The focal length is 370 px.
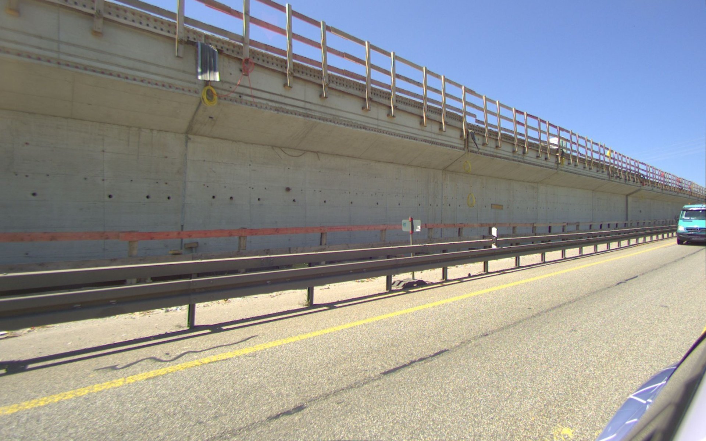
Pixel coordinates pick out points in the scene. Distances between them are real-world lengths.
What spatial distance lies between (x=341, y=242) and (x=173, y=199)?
513cm

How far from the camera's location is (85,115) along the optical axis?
7.31 m

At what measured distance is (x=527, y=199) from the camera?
2035cm

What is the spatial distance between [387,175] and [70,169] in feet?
29.9

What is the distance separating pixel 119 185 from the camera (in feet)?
25.5

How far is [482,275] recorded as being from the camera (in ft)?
31.4

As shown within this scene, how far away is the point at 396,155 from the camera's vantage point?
42.6 feet

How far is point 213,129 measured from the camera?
8810 millimetres

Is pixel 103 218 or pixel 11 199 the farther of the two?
pixel 103 218

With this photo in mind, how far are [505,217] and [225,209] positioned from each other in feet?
47.8

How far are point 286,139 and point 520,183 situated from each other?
1470 centimetres

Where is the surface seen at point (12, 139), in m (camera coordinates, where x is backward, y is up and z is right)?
(-6.68, 1.35, -6.15)

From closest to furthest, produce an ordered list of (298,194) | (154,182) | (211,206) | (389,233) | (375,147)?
(154,182), (211,206), (298,194), (375,147), (389,233)

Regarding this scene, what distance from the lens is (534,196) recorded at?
21.0 m

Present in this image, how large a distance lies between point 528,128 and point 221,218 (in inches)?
601

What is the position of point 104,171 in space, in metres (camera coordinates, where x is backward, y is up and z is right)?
(-7.59, 0.91, -5.08)

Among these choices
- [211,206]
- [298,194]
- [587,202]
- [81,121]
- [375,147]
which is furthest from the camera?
[587,202]

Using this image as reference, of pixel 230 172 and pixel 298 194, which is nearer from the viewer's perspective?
pixel 230 172

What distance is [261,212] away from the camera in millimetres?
9935

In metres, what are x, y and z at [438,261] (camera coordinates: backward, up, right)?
(-8.25, -0.98, 2.04)

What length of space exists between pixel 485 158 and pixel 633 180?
77.8ft

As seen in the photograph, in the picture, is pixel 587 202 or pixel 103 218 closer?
pixel 103 218

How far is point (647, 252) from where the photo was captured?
1579cm
